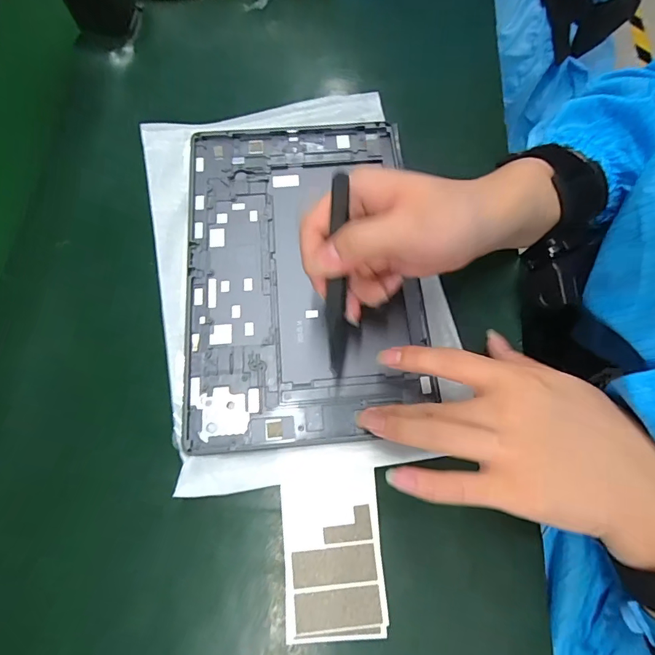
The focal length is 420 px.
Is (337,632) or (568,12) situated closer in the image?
(337,632)

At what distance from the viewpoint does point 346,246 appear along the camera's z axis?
0.222m

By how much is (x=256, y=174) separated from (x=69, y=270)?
0.524 feet

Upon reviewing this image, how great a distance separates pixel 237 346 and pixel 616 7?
0.770 meters

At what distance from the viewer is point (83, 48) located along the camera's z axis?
39.6 centimetres

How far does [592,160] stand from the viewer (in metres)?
0.263

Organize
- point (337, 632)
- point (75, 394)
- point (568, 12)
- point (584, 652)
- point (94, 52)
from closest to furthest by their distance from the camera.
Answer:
point (337, 632) < point (75, 394) < point (584, 652) < point (94, 52) < point (568, 12)

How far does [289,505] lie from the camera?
256 millimetres

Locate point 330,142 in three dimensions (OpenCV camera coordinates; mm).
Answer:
(3, -156, 353)

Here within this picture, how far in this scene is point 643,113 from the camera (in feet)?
0.844

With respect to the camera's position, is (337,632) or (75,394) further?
(75,394)

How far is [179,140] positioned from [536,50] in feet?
1.852

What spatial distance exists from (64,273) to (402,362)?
256 mm

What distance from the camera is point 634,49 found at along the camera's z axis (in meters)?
1.325

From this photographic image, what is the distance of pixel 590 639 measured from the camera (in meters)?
0.315

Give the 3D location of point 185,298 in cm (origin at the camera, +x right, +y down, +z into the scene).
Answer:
(-10.2, -2.1, 30.0)

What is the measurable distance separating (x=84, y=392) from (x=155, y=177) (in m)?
0.172

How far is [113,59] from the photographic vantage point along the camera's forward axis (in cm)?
39.5

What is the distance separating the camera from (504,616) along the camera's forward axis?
0.239 meters

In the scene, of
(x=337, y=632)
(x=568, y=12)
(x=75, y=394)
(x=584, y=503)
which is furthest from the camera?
(x=568, y=12)

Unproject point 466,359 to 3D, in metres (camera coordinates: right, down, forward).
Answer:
(0.080, 0.018, 0.240)

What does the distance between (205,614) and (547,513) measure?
20.0 centimetres

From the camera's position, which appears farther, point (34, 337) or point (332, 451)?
point (34, 337)
